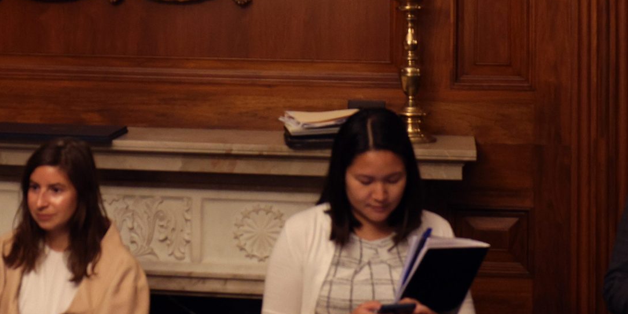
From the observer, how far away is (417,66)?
14.6 feet

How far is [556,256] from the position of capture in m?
4.61

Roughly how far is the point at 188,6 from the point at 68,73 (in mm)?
500

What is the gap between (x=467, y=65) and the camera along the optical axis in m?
4.65

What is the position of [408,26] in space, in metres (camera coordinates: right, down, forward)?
(0.31, -0.43, 4.45)

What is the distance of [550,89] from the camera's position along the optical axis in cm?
460

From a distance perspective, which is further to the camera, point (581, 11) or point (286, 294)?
point (581, 11)

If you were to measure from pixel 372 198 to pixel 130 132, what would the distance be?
136cm

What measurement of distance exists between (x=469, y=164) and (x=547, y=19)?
0.55 metres

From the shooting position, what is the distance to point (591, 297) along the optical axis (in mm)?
4588

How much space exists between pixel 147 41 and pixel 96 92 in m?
0.26

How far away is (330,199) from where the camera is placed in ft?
11.3

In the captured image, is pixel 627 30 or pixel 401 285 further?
pixel 627 30

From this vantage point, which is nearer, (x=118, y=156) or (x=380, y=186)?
(x=380, y=186)

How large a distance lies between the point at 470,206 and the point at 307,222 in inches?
49.9

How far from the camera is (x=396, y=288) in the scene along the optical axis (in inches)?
133

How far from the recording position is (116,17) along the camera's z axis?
4.73 metres

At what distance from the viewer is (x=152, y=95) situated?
4.70 m

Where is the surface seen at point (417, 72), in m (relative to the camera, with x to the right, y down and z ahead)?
(0.34, -0.28, 4.43)

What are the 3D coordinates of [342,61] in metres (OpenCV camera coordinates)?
(0.10, -0.33, 4.68)

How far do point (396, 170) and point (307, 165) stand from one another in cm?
94
